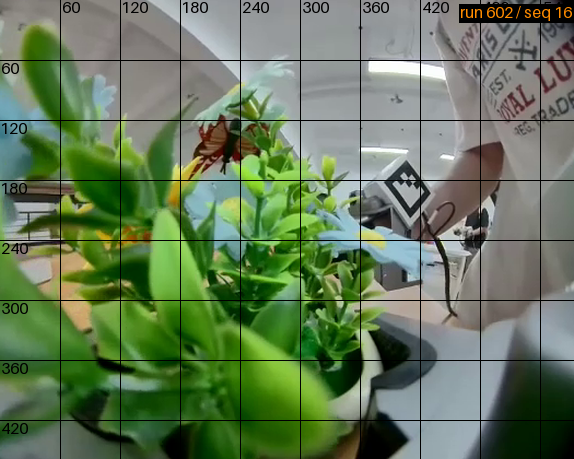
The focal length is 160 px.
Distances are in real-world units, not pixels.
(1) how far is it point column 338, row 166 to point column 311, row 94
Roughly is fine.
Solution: 2.6 m
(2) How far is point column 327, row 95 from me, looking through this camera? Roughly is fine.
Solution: 2.5 m
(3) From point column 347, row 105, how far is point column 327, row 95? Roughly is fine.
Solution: 0.5 m
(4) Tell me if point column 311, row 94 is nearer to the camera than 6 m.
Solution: yes
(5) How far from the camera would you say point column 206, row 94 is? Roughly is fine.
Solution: 2.6 m
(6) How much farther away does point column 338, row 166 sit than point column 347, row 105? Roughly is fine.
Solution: 2.1 m
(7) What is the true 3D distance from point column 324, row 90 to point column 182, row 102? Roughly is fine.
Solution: 2.9 m
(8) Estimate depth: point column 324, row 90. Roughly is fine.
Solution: 2.5 m
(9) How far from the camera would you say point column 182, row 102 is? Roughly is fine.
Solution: 2.6 m
